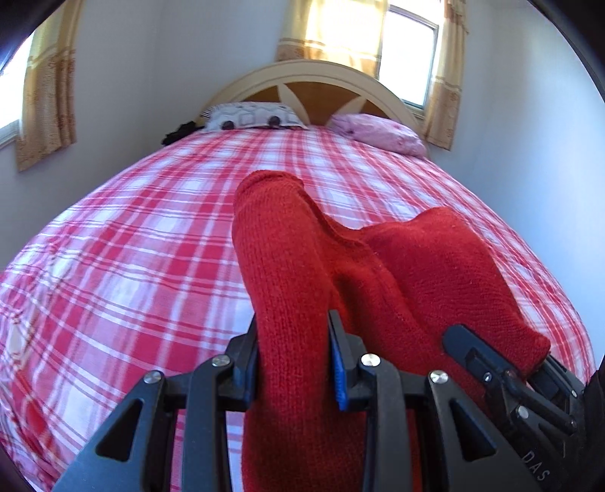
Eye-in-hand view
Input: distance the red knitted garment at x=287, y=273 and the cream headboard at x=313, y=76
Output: Estimated: 181 cm.
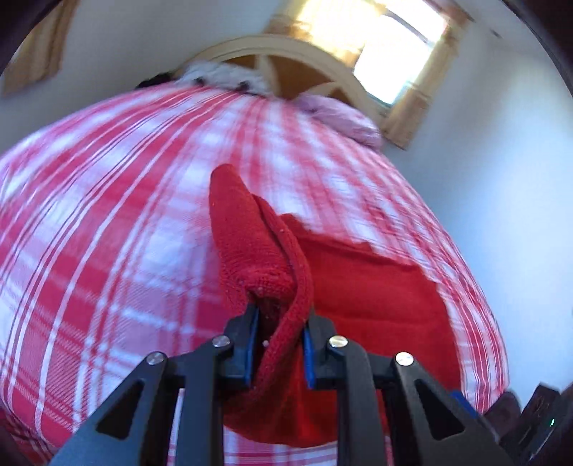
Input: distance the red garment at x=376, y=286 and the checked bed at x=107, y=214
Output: Estimated: 36 cm.
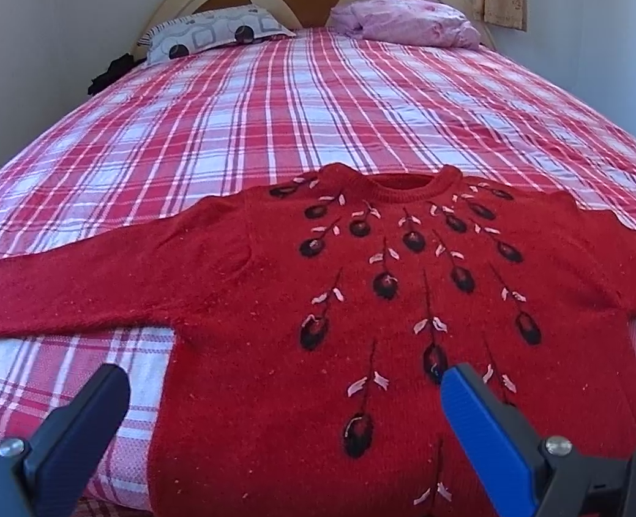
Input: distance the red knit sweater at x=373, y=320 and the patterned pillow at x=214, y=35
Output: Estimated: 142 cm.
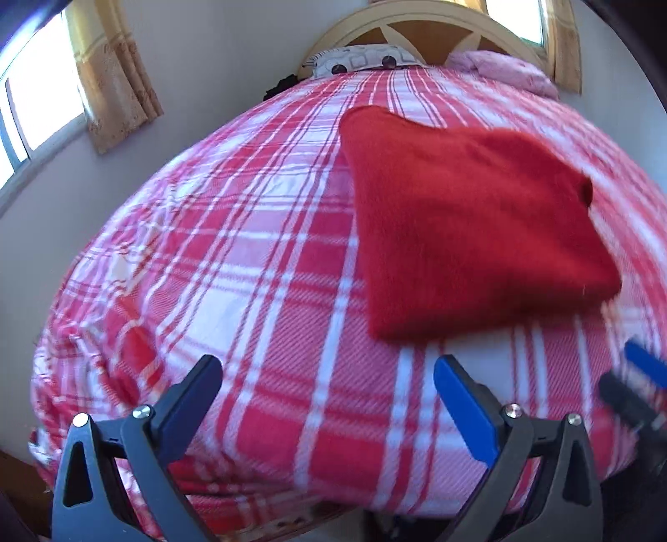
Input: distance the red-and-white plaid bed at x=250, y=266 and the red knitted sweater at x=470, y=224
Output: Estimated: 15 cm.
